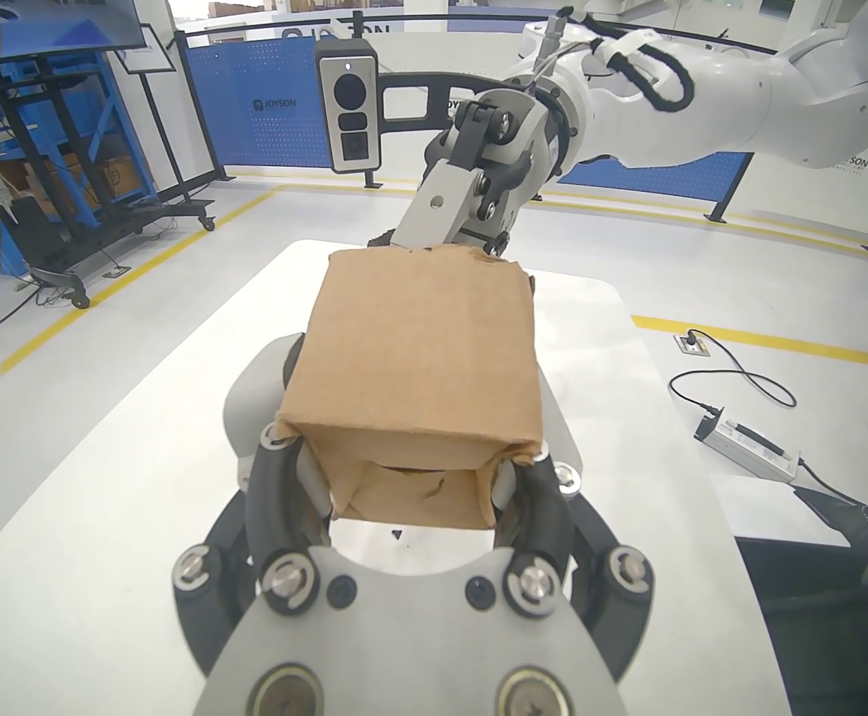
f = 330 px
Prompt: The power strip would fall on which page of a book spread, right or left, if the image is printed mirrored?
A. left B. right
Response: A

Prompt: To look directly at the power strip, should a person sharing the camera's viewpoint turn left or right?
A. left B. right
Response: B

